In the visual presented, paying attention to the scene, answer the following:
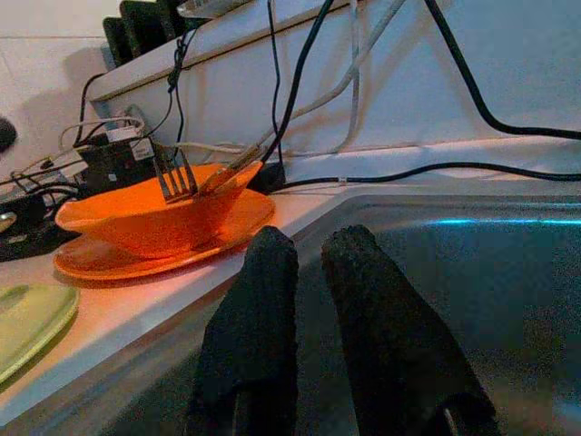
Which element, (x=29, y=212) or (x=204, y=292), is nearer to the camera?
(x=204, y=292)

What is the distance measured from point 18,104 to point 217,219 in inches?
23.70

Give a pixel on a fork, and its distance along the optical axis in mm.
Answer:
(173,177), 277 mm

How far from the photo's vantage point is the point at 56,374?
0.672 feet

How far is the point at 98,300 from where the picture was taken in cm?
29.0

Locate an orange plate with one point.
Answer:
[137, 259]

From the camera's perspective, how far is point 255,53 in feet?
1.583

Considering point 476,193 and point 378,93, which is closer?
point 476,193

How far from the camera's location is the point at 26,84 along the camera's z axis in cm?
68.8

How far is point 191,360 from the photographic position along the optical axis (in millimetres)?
211

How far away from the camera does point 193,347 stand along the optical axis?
0.215 metres

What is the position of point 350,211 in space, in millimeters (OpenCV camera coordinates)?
(59, -2, 361)

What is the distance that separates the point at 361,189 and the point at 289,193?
0.309 feet

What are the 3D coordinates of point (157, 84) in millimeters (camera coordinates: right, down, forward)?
(-235, -229, 640)

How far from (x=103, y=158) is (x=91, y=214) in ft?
0.938

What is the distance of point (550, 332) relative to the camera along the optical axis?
27.7 centimetres

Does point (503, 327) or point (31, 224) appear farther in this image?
point (31, 224)

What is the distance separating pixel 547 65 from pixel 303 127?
26.7 centimetres

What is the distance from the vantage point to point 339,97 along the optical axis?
1.393 ft
